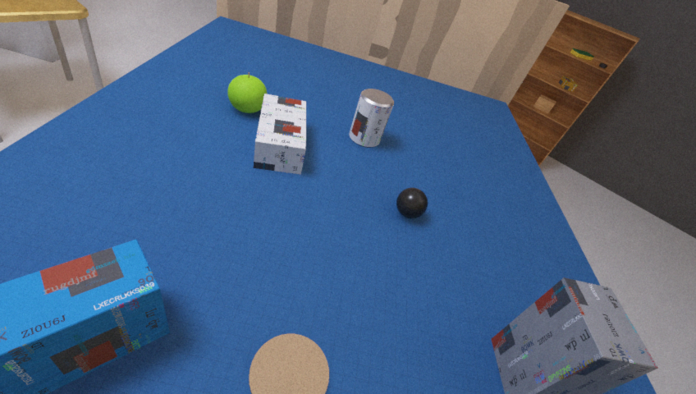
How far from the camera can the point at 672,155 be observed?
1.987 meters

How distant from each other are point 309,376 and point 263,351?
6.0cm

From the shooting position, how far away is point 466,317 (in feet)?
1.652

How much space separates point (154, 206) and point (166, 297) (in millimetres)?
159

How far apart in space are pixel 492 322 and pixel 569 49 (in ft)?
6.682

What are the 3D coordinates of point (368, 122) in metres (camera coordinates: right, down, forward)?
(0.043, -0.158, 0.724)

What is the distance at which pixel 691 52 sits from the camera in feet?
5.826

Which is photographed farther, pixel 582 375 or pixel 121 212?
pixel 121 212

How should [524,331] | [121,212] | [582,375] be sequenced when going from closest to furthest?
[582,375]
[524,331]
[121,212]

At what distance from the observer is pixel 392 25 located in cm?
108.7

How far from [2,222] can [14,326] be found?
0.245 meters

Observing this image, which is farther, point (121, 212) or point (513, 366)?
point (121, 212)

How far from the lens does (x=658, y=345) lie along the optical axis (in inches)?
54.09

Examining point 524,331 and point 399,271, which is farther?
point 399,271

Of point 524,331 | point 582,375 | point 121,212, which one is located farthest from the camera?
point 121,212

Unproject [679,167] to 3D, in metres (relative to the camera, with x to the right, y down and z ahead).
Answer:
(1.943, -0.171, 1.991)

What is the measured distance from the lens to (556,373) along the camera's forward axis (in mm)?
361

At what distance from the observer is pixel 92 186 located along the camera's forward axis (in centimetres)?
50.8

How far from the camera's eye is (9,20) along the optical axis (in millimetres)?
1120

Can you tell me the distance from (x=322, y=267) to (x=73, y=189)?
382 millimetres

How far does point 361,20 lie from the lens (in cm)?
108.9

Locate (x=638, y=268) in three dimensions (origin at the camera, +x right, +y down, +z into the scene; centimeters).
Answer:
(147.4, 36.0, 171.9)

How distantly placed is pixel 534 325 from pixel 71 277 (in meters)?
0.495
